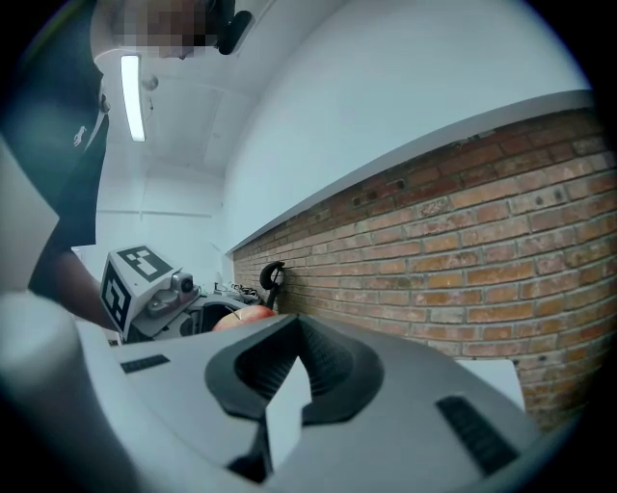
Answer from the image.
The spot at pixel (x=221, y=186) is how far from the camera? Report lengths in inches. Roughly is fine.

Around 91 inches.

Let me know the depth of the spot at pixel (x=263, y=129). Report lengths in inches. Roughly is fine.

Around 41 inches.

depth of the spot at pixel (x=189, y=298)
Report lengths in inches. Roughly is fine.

Around 6 inches.

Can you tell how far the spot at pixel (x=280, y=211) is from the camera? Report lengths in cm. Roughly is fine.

Around 78 centimetres.

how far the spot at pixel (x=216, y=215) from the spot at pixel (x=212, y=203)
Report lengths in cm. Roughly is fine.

Around 22 centimetres.

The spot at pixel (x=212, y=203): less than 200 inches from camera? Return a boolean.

True

